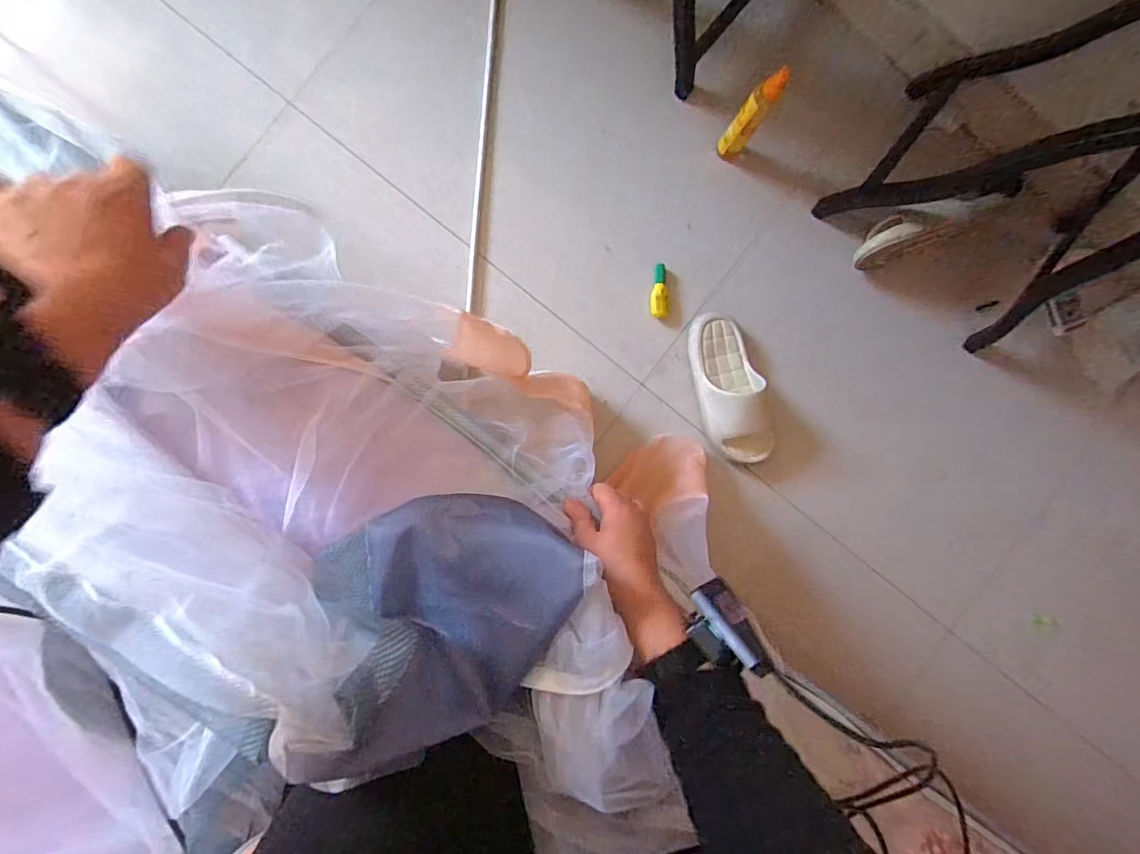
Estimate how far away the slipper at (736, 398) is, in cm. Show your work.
Opposite edges: (715, 313), (746, 464)
Physical size across the line of sight ≈ 28.0 cm
Size in the image = √((746 - 715)² + (464 - 313)²) = 154 px
Focal length ≈ 500 px
Distance from the camera = focal length · physical size / size in the image = 500 · 28.0 / 154 = 90.9 cm
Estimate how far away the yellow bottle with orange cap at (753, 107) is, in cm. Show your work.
Opposite edges: (786, 65), (721, 158)
Physical size across the line of sight ≈ 18.6 cm
Size in the image = √((786 - 721)² + (158 - 65)²) = 113 px
Distance from the camera = focal length · physical size / size in the image = 500 · 18.6 / 113 = 82.3 cm
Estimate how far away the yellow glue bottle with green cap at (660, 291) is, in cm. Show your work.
Opposite edges: (659, 263), (659, 320)
Physical size across the line of sight ≈ 10.5 cm
Size in the image = 320 - 263 = 57 px
Distance from the camera = focal length · physical size / size in the image = 500 · 10.5 / 57 = 92.1 cm
